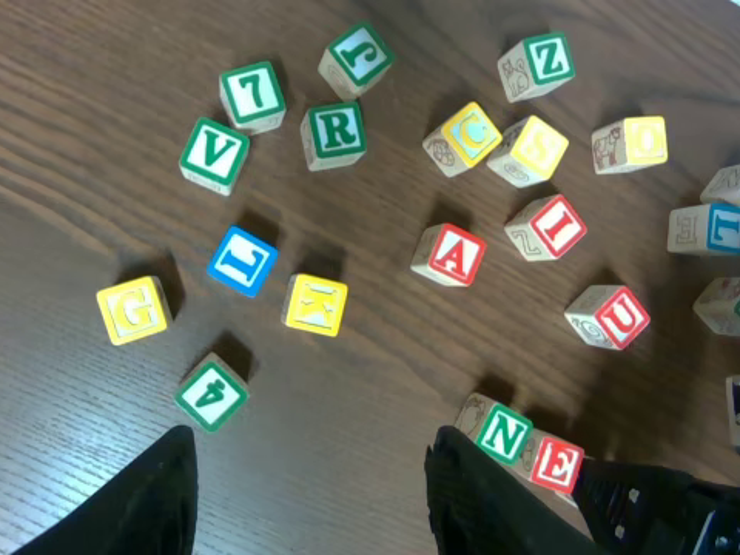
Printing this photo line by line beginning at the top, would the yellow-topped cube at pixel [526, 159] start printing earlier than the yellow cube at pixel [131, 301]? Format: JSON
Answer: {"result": "yes"}
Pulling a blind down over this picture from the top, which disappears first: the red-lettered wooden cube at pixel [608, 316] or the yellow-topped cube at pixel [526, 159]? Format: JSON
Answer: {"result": "the yellow-topped cube"}
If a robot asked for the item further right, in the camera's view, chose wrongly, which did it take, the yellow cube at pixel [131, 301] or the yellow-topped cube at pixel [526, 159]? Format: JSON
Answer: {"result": "the yellow cube"}
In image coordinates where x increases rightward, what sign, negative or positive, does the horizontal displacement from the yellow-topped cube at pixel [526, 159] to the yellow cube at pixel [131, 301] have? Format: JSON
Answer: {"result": "negative"}
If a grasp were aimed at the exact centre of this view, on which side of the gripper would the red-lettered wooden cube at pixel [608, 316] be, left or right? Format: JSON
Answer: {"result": "right"}
